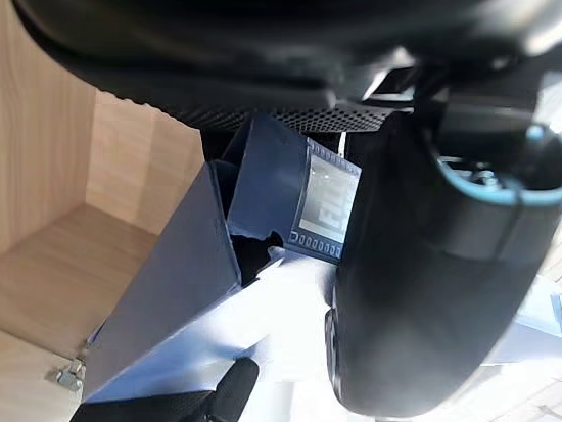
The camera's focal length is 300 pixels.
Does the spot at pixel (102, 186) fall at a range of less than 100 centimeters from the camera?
Yes.
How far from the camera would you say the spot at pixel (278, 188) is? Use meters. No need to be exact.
About 0.08 meters.
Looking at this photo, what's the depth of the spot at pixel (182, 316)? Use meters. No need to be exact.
About 0.09 meters.
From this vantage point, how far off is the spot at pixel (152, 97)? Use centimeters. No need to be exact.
About 7 centimeters.
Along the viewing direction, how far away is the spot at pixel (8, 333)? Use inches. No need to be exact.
About 20 inches.
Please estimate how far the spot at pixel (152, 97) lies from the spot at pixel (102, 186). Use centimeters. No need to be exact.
About 83 centimeters.
